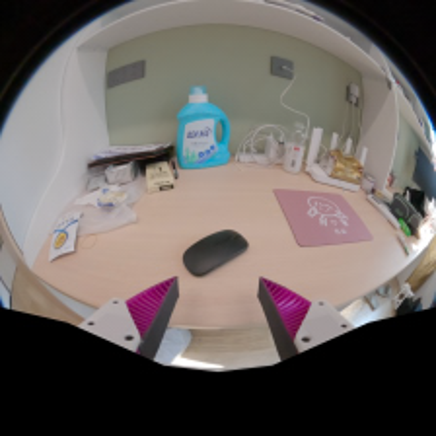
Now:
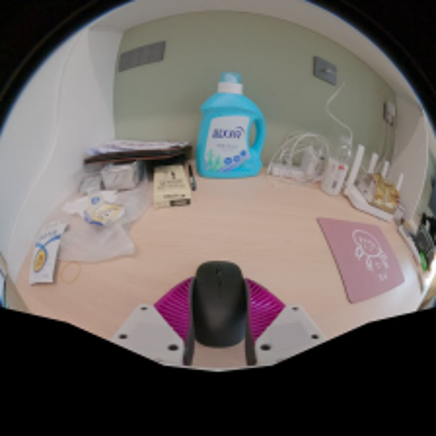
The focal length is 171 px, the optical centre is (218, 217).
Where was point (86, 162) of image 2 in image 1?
[90, 166]
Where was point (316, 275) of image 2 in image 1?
[266, 226]
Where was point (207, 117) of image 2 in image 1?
[182, 123]
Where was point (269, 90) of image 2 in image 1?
[232, 93]
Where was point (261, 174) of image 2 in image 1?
[230, 162]
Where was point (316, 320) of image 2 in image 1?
[266, 254]
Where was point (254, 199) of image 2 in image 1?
[221, 180]
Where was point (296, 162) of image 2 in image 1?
[261, 149]
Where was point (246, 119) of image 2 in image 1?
[212, 121]
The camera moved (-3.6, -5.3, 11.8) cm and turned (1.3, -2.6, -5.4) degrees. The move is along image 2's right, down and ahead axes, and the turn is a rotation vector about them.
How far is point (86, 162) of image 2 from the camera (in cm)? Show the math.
In image 1: (90, 166)
Lens distortion: too large to triangulate
Estimated depth: about 34.7 cm
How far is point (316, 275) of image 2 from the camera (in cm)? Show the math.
In image 1: (266, 226)
Lens distortion: too large to triangulate
Estimated depth: about 21.5 cm
